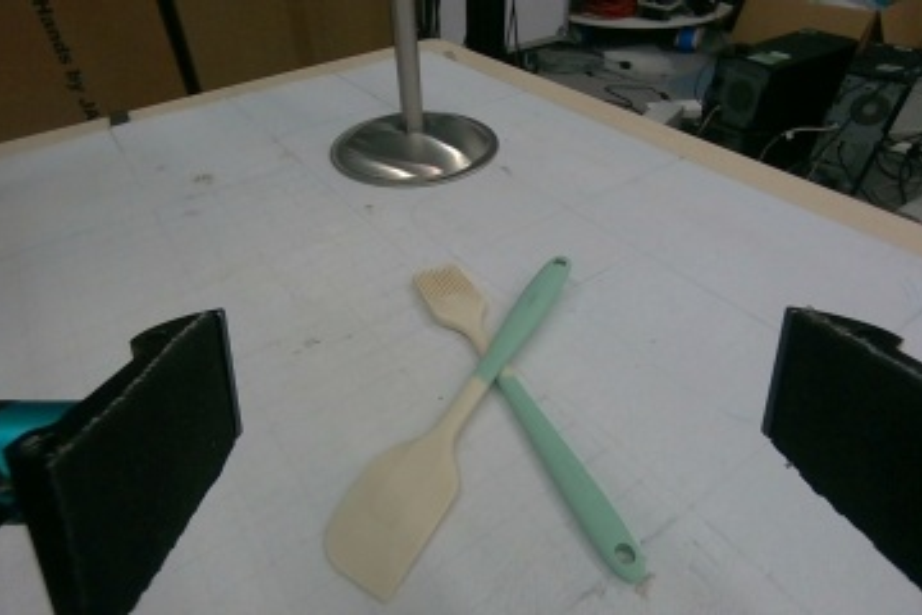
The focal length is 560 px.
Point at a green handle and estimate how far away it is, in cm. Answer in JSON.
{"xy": [590, 506], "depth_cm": 22.4}
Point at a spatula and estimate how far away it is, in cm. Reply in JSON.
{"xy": [393, 506], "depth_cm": 23.3}
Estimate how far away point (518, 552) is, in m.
0.216
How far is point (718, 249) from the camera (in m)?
0.359
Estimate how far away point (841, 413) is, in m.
0.072
